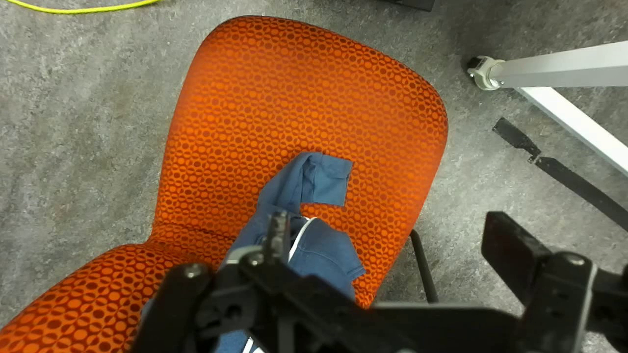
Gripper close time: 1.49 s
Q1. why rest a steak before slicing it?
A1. So it keeps more of its juices

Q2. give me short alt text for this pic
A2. Blue garment on an orange chair, gripper in foreground

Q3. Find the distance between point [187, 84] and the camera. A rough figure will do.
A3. 69 centimetres

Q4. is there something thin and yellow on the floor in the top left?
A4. Yes, there is

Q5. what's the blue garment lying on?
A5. On the orange patterned chair

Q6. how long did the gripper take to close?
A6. The gripper took 1.49 s to close.

